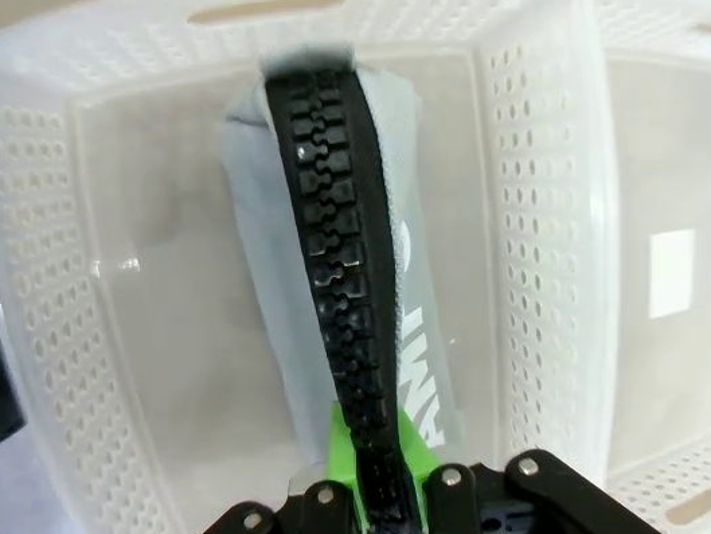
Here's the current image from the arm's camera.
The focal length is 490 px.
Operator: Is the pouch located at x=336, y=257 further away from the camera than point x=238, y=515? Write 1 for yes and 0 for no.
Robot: 1
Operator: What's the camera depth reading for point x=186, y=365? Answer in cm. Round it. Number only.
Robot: 21
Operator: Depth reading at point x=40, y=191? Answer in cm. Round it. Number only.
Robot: 16
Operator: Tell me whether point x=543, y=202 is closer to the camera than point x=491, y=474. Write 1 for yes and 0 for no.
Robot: 0
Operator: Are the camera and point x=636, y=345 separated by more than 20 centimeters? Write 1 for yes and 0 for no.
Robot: 1
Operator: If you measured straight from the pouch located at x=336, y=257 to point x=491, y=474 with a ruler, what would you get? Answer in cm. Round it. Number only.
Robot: 6
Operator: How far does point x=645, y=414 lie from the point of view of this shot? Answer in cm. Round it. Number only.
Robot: 26
